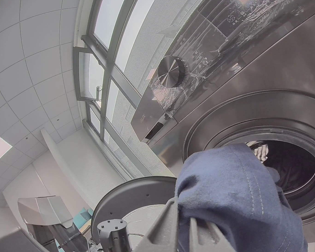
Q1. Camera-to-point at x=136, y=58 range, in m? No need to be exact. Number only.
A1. 1.3

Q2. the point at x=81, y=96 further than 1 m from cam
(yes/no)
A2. yes

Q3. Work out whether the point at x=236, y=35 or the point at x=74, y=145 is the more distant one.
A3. point at x=74, y=145

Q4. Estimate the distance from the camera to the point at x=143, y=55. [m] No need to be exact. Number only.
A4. 1.3

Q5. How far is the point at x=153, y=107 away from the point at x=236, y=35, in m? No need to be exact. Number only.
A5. 0.2

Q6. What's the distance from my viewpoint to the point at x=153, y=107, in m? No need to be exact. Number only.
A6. 0.3

